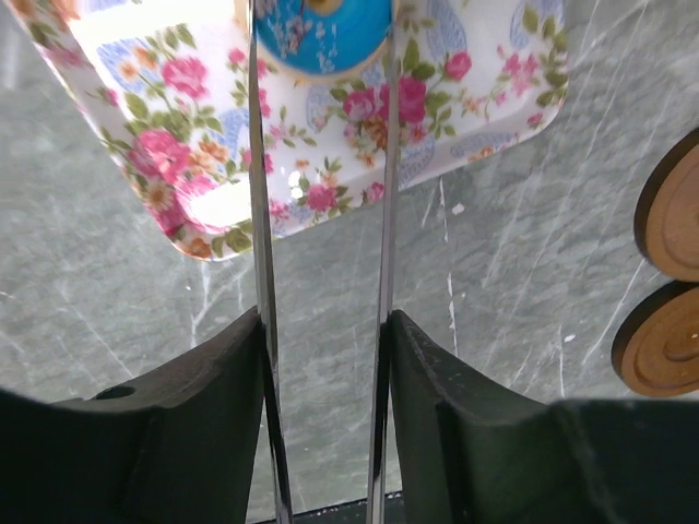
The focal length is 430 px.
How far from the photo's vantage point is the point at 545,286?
0.283 meters

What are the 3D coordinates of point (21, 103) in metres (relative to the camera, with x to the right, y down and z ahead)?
(-0.151, -0.075, 0.195)

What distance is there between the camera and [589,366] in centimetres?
32.5

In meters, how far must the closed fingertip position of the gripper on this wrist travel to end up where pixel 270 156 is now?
0.105

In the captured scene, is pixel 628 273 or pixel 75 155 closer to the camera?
pixel 75 155

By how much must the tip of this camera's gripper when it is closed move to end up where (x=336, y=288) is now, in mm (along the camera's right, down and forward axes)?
(-1, -3, 115)

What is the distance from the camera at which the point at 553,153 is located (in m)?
0.238

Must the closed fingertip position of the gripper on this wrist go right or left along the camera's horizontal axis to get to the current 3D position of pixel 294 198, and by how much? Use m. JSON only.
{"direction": "left", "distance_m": 0.023}

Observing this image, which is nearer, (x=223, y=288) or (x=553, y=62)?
(x=553, y=62)

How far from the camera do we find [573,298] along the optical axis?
0.954 feet

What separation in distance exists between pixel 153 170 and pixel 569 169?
227 millimetres

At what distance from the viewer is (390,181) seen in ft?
0.724

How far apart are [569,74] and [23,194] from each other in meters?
0.287

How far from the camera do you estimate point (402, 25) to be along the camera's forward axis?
195 mm

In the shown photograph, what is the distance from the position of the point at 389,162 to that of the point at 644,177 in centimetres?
15.9

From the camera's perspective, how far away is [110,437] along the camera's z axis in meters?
0.049

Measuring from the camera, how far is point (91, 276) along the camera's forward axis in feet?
0.791

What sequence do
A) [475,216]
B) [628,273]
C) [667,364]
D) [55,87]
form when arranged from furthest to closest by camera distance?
[667,364] → [628,273] → [475,216] → [55,87]

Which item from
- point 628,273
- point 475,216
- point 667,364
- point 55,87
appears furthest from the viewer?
point 667,364

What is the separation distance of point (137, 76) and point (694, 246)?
33.5cm

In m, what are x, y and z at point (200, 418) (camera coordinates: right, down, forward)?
(-0.027, 0.028, 0.078)

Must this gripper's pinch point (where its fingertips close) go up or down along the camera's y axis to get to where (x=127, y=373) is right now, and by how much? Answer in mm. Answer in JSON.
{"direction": "down", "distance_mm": 54}

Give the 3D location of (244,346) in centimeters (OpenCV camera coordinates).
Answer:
(-2.6, 2.1, 10.8)

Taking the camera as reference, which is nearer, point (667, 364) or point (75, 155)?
point (75, 155)

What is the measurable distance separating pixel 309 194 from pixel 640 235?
207 mm

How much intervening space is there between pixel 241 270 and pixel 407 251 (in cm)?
9.9

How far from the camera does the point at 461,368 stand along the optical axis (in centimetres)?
9.2
